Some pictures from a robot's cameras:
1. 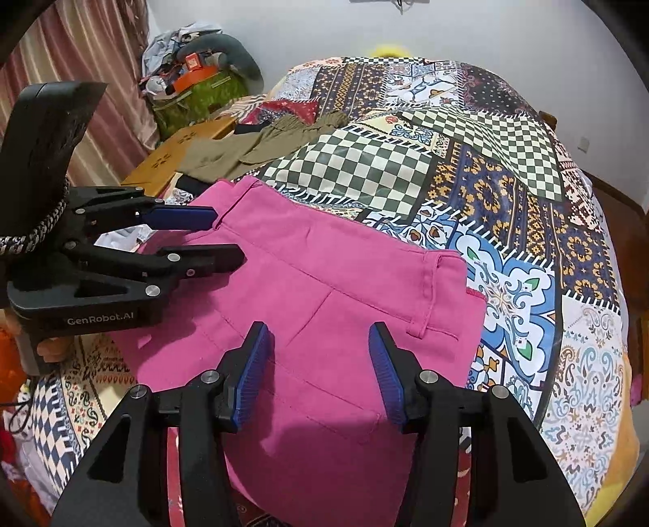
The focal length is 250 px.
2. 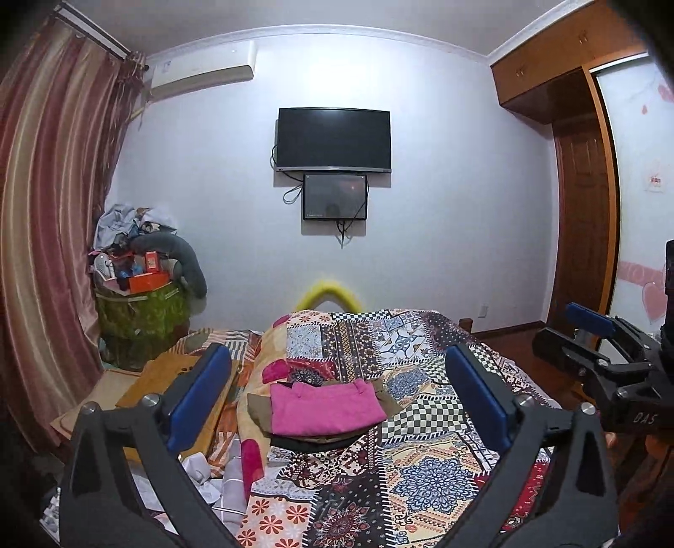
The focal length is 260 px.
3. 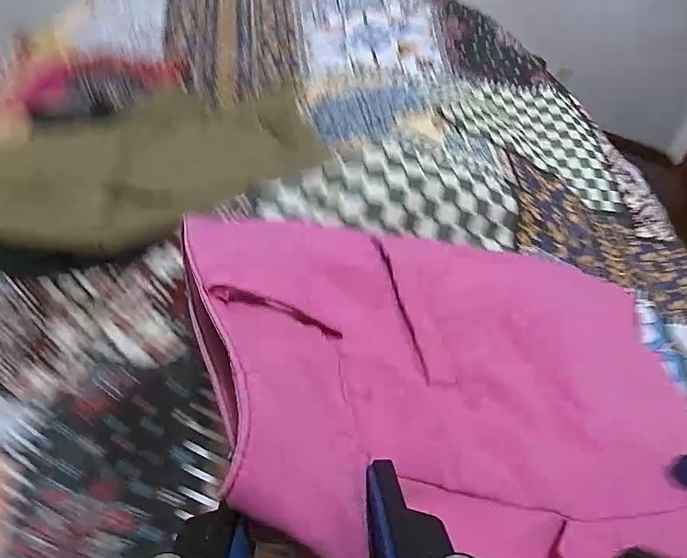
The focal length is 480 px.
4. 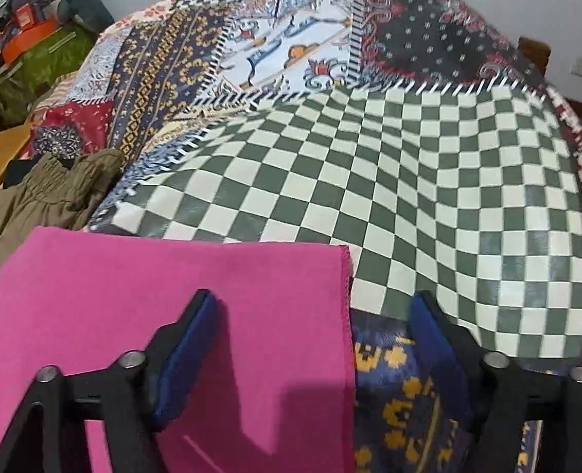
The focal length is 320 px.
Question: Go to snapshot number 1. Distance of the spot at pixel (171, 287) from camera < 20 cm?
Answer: Yes.

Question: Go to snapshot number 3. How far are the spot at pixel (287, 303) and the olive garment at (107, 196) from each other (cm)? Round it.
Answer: 26 cm.

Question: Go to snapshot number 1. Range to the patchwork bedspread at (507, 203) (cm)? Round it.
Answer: 22 cm.

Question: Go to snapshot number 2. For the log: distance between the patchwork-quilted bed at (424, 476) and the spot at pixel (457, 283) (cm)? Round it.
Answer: 172 cm.

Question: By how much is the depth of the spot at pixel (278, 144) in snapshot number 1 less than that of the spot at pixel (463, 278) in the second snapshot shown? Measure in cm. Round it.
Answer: 143 cm.

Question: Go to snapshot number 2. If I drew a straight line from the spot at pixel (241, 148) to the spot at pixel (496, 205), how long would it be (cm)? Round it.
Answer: 194 cm.

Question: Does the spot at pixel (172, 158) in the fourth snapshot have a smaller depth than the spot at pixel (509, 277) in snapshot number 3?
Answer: Yes.

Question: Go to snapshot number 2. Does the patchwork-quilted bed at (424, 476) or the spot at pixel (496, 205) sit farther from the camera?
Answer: The spot at pixel (496, 205).

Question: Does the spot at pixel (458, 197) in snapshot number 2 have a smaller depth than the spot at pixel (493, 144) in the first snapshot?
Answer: No.

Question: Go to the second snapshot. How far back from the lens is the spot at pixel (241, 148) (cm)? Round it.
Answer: 149 cm.

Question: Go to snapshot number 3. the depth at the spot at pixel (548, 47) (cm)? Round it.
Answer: 157 cm.

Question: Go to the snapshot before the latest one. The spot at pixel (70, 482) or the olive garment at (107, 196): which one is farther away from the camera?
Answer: The olive garment at (107, 196).

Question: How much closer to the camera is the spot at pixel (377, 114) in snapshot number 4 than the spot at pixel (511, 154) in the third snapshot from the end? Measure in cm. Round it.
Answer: 144 cm.

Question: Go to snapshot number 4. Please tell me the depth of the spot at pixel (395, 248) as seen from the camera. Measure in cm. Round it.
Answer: 14 cm.

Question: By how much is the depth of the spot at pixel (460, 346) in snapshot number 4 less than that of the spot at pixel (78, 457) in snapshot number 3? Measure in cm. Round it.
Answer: 12 cm.

